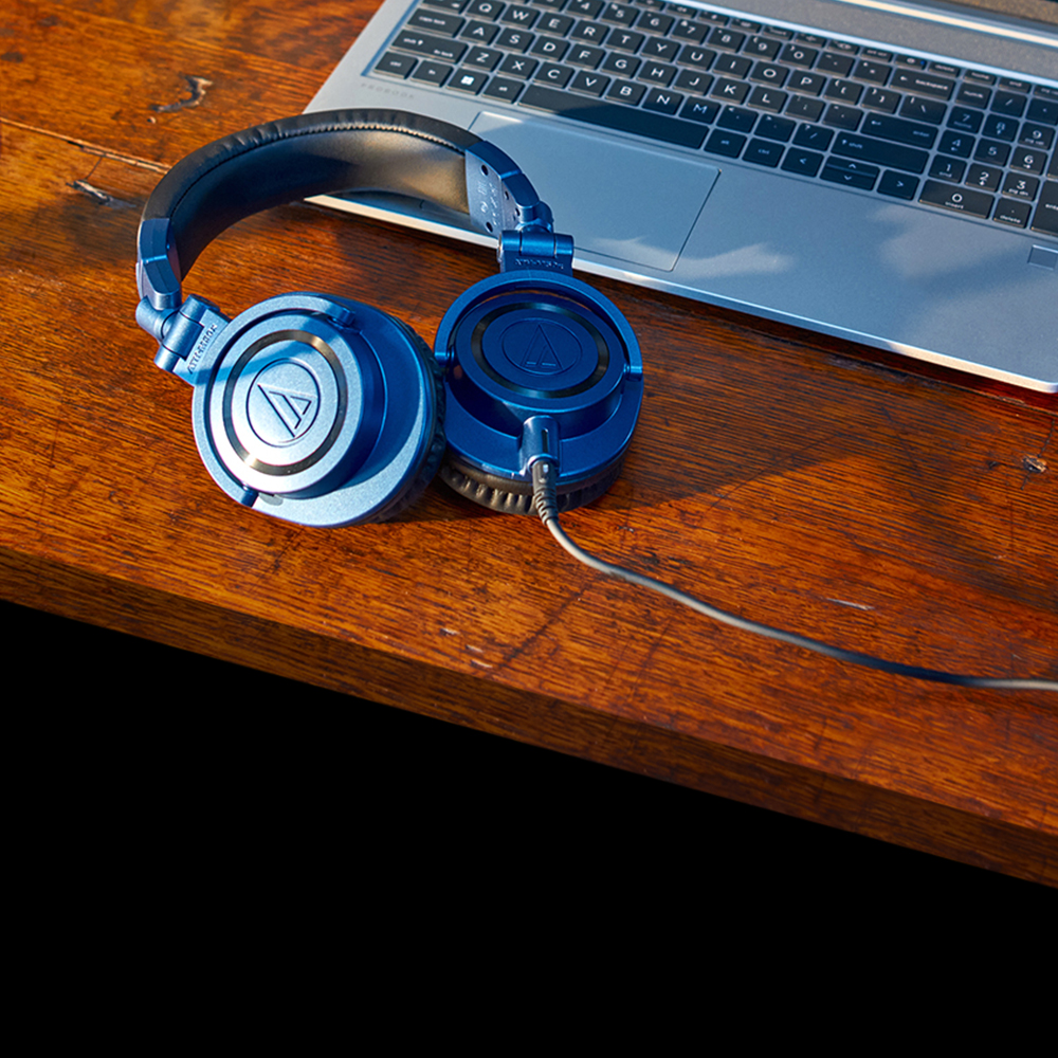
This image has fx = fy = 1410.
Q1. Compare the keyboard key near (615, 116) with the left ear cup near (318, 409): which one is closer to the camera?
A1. The left ear cup.

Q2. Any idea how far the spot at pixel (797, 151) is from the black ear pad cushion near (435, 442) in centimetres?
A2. 24.4cm.

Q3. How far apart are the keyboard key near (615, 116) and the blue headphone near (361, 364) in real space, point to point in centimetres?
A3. 22.0cm.

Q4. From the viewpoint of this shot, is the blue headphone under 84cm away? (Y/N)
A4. Y.

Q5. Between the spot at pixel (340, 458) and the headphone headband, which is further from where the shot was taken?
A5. The headphone headband.

